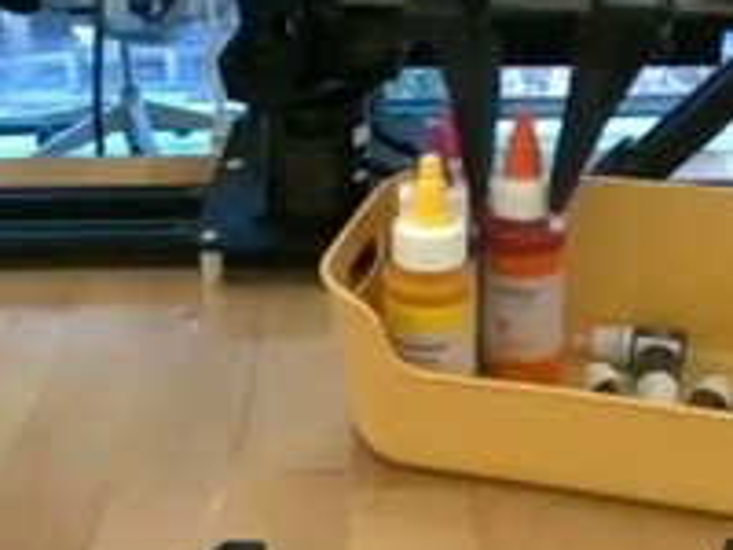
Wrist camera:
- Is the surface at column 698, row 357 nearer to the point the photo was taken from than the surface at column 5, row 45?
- yep
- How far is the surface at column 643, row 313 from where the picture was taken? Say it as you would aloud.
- fifty-four centimetres
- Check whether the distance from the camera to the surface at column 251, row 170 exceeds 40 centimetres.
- yep
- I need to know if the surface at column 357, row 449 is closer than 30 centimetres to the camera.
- nope
